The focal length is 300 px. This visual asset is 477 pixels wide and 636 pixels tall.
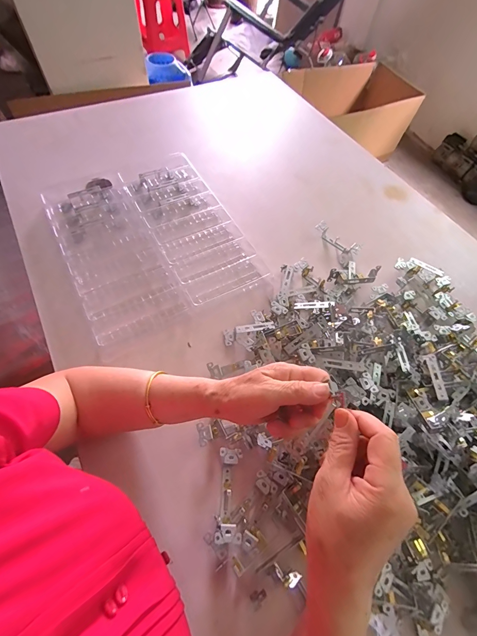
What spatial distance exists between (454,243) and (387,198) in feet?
0.626

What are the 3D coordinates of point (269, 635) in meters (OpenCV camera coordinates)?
(0.036, 0.362, 0.339)

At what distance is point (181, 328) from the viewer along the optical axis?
0.523 meters

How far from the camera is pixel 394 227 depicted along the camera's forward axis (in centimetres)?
71.5

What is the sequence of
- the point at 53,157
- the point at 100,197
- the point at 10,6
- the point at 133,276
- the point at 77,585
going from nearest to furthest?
the point at 77,585, the point at 133,276, the point at 100,197, the point at 53,157, the point at 10,6

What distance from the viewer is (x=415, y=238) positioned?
0.702 meters

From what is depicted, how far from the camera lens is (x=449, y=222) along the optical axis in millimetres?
726

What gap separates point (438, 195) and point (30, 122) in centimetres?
240.3

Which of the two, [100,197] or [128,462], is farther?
[100,197]

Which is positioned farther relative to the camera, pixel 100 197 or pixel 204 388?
pixel 100 197

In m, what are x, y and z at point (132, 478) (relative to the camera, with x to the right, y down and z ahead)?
(-0.145, 0.220, 0.407)

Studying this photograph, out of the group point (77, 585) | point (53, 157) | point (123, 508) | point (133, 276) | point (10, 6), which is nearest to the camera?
point (77, 585)

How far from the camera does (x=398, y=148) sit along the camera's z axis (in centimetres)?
233.7

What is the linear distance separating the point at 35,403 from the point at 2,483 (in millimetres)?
101

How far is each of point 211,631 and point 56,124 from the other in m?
1.171

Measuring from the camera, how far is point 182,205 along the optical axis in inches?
26.84

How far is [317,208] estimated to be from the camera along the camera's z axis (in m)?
0.739

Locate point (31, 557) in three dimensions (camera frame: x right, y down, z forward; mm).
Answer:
(-141, 162, 201)

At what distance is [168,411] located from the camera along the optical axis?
0.363 metres

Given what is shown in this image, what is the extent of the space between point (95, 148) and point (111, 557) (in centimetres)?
103.1

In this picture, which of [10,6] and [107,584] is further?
[10,6]

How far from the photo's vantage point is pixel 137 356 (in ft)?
1.646

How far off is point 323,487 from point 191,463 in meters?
0.236
